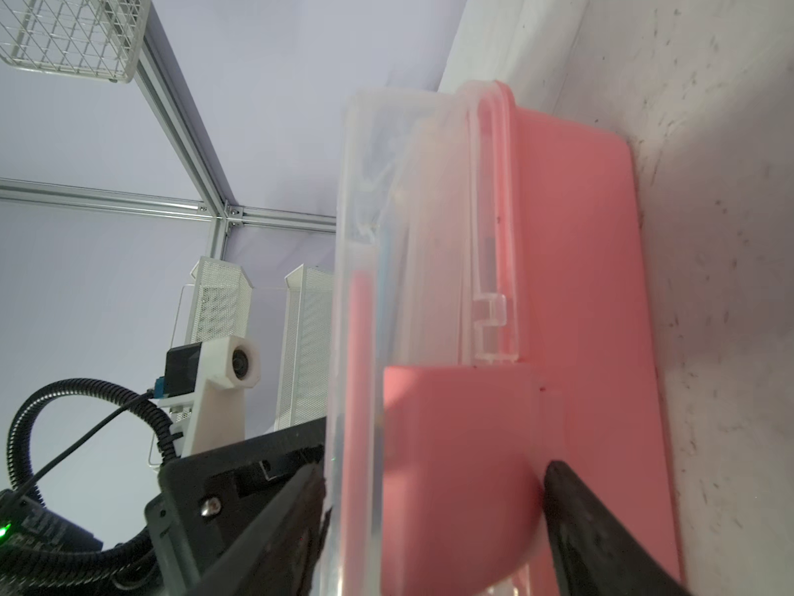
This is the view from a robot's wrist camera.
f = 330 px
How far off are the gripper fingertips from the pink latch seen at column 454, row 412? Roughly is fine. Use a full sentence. From the fingertips, the distance to the pink latch seen at column 454, row 412 comes to 26 mm.
